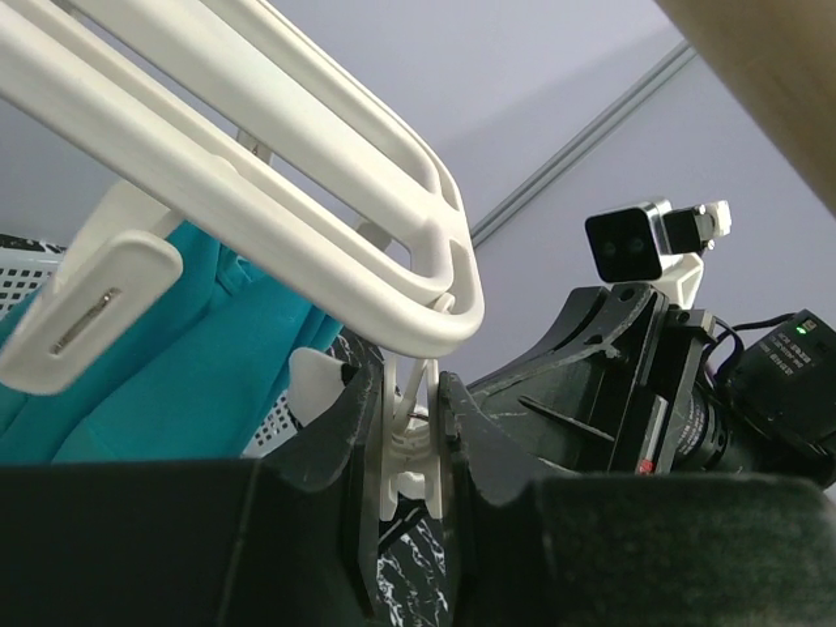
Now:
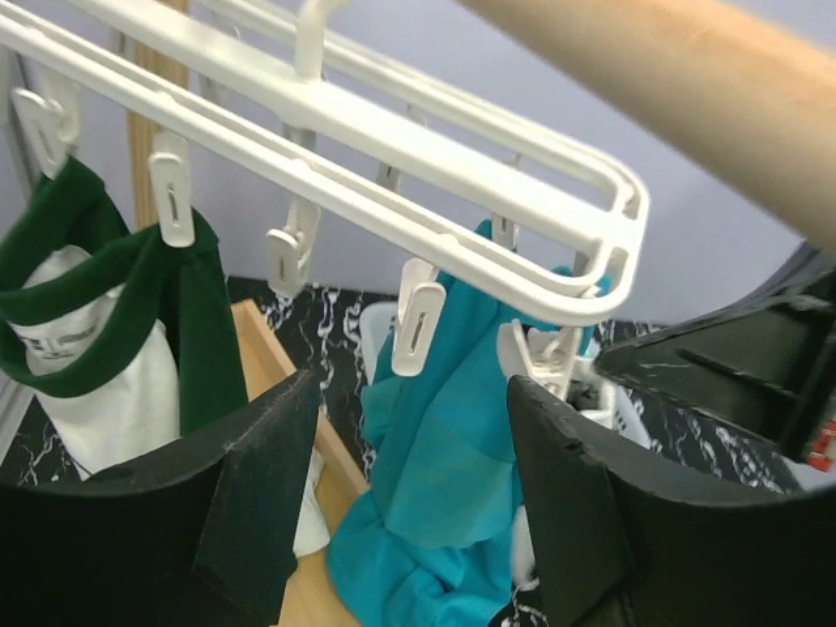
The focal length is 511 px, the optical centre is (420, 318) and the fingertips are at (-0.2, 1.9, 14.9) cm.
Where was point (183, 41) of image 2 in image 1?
out of view
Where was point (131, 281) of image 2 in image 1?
out of view
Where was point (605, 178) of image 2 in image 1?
[411, 149]
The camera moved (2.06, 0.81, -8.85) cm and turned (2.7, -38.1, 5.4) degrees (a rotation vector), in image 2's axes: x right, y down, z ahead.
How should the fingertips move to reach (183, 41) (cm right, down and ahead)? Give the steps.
Match in image 1: out of view, so can't triangulate
Depth by eye: about 23.6 cm
Right of the camera: about -11.1 cm
Down from the camera: about -13.0 cm
From the fingertips = (right, down, depth) - fingertips = (-11.1, -13.0, 23.6) - (-0.2, 1.9, 14.9) = (-10.9, -14.9, 8.7) cm
Between the fingers? no
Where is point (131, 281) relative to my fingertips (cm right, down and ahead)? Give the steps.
Match in image 1: out of view, so can't triangulate
Depth by eye: about 25.7 cm
Right of the camera: about -14.7 cm
Down from the camera: about -1.9 cm
From the fingertips = (right, down, depth) - fingertips = (-14.7, -1.9, 25.7) - (-0.2, 1.9, 14.9) = (-14.5, -3.8, 10.8) cm
Between the fingers? no
